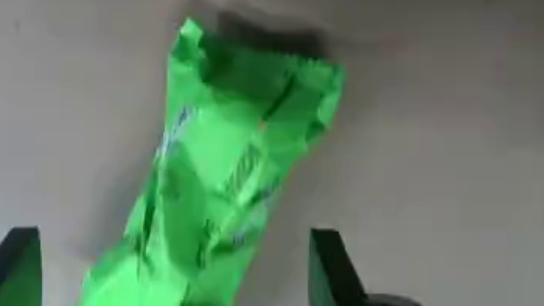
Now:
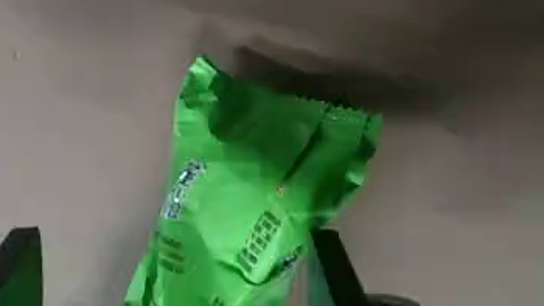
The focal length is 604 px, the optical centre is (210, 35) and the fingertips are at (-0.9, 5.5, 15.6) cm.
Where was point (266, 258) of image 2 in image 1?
[249, 187]
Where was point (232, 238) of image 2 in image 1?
[220, 170]
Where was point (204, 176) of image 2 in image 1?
[195, 119]
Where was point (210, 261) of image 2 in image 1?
[202, 190]
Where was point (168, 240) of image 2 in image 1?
[165, 173]
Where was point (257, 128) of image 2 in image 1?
[239, 78]
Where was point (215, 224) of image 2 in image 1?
[205, 159]
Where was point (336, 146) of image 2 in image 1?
[307, 93]
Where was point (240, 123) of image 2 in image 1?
[225, 74]
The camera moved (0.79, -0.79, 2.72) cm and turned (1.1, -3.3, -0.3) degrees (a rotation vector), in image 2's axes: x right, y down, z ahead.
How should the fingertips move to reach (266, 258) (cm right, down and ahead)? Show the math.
Match in image 1: (249, 187)
Lens distortion: small
Corrected for the turn = (249, 187) rotated by (-1.1, 3.3, 0.3) degrees = (284, 201)
Parallax in y = 201 - 258 = -57 px
Pixels from centre = 201 - 35 = 166 px
Depth = (focal length × move down - pixels from centre × move ahead) / parallax = (604 × (-0.79) - 166 × 2.72) / (-57) = (-477.16 - 451.52) / (-57) = -928.68 / (-57) = 16.3 cm
Right of the camera = (x - centre x) × depth / focal length = (266 - 210) × 16.3 / 604 = 1.5 cm
Down from the camera = (y - centre y) × depth / focal length = (258 - 35) × 16.3 / 604 = 6.0 cm
Offset = (right, down, depth) - fingertips = (1.5, 6.0, 16.3) - (-0.9, 5.5, 15.6) = (2.4, 0.5, 0.7) cm
Would the fingertips close on that exact spot? maybe
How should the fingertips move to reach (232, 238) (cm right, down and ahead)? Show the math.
Match in image 1: (220, 170)
Lens distortion: small
Corrected for the turn = (220, 170) rotated by (-1.1, 3.3, 0.3) degrees = (254, 183)
Parallax in y = 183 - 238 = -55 px
Pixels from centre = 183 - 35 = 148 px
Depth = (focal length × move down - pixels from centre × move ahead) / parallax = (604 × (-0.79) - 148 × 2.72) / (-55) = (-477.16 - 402.56) / (-55) = -879.72 / (-55) = 16.0 cm
Right of the camera = (x - centre x) × depth / focal length = (232 - 210) × 16.0 / 604 = 0.6 cm
Down from the camera = (y - centre y) × depth / focal length = (238 - 35) × 16.0 / 604 = 5.4 cm
Offset = (right, down, depth) - fingertips = (0.6, 5.4, 16.0) - (-0.9, 5.5, 15.6) = (1.5, -0.1, 0.4) cm
Would the fingertips close on that exact spot? yes
